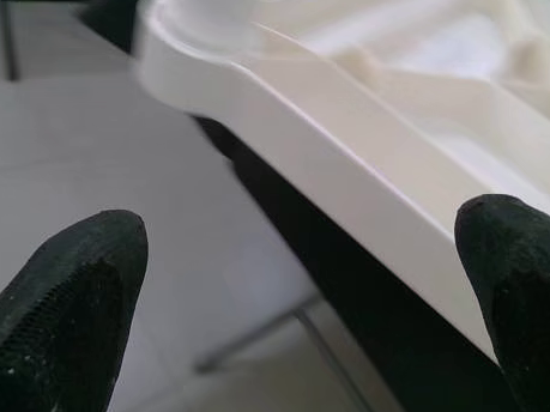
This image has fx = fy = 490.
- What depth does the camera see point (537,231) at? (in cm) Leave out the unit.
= 8.0
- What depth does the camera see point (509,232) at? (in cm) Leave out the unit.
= 8.3
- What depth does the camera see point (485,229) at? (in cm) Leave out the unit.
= 9.0
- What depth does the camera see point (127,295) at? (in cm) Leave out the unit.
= 8.7
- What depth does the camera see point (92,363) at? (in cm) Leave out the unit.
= 7.6
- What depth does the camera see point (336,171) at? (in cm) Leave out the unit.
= 17.7
